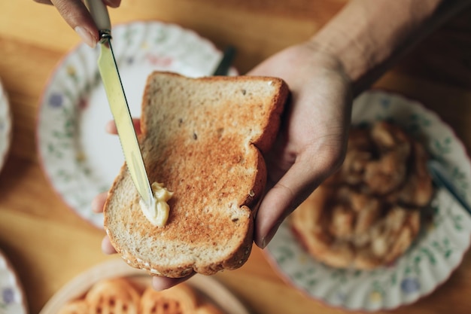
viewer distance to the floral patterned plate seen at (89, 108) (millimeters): 568
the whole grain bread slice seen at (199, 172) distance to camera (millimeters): 431
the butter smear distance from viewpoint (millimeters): 414
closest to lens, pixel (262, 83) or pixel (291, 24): pixel (262, 83)
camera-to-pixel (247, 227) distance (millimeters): 402
